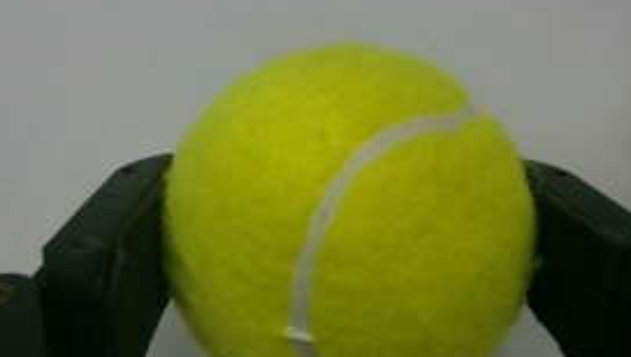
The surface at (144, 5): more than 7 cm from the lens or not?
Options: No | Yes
Yes

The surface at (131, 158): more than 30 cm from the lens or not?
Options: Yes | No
No

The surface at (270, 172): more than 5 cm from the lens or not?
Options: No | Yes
Yes

